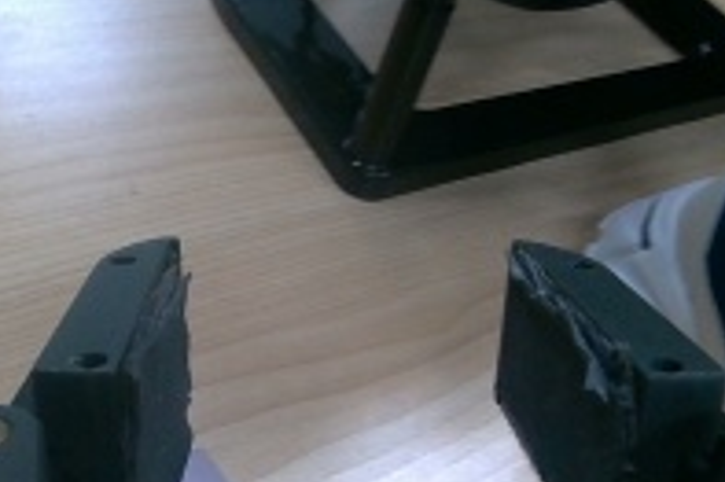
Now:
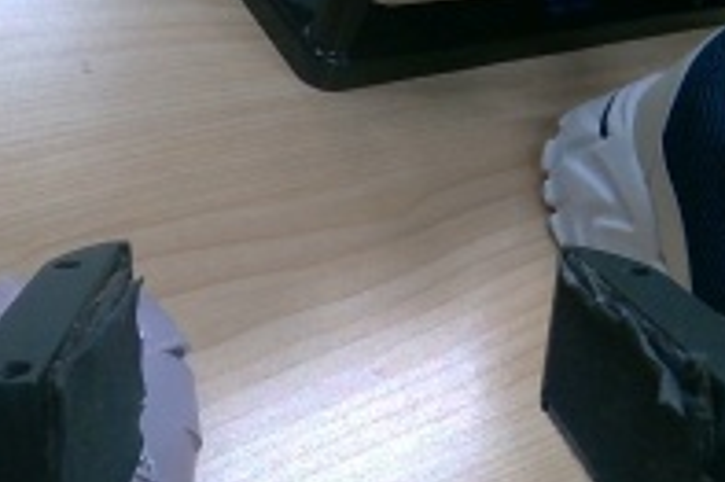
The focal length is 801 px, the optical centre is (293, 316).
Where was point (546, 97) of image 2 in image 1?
[585, 194]
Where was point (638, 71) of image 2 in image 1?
[678, 164]
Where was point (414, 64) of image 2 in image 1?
[453, 169]
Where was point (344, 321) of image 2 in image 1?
[387, 447]
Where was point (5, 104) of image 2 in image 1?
[57, 233]
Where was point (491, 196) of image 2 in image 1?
hidden
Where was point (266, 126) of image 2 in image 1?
[308, 242]
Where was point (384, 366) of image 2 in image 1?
out of view
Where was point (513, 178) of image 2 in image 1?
hidden
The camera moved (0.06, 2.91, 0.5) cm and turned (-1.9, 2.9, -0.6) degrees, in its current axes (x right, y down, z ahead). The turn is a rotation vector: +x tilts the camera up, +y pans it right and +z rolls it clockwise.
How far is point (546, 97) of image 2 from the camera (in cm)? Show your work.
Same point in image 1: (585, 194)
Lens distortion: small
Corrected for the turn = (585, 194) rotated by (1.9, -2.9, 0.6) degrees = (543, 172)
Parallax in y = 172 - 97 = 75 px
Pixels from centre = 172 - 316 = -144 px
Depth = (focal length * move down - pixels from centre * move ahead) / parallax = (801 * 2.91 - (-144) * 0.5) / 75 = (2330.91 - (-72)) / 75 = 2402.91 / 75 = 32.0 cm
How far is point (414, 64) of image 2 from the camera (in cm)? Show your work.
Same point in image 1: (453, 169)
Lens distortion: small
Corrected for the turn = (453, 169) rotated by (1.9, -2.9, 0.6) degrees = (414, 144)
Parallax in y = 144 - 64 = 80 px
Pixels from centre = 144 - 316 = -172 px
Depth = (focal length * move down - pixels from centre * move ahead) / parallax = (801 * 2.91 - (-172) * 0.5) / 80 = (2330.91 - (-86)) / 80 = 2416.91 / 80 = 30.2 cm
